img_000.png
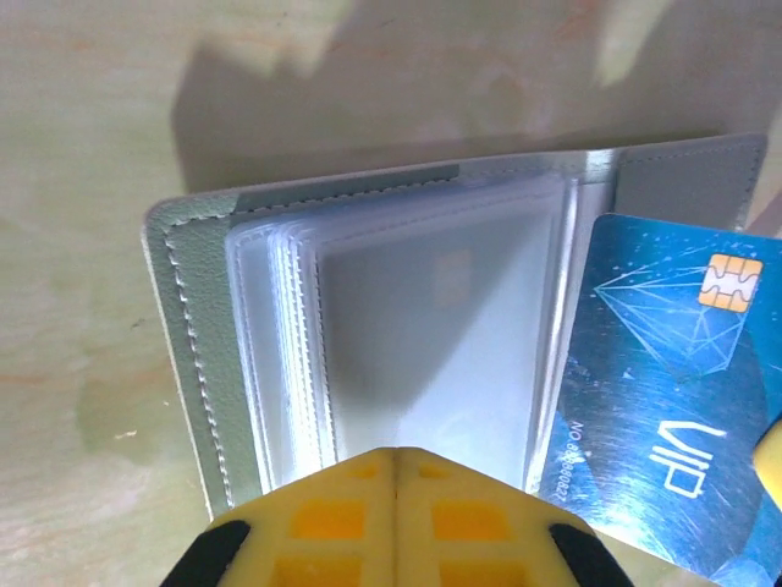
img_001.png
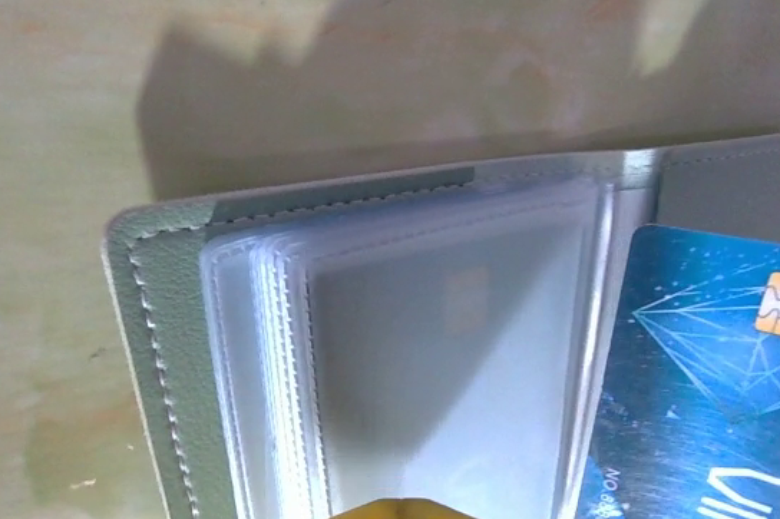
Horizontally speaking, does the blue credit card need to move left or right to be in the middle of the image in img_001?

left

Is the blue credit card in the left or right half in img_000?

right

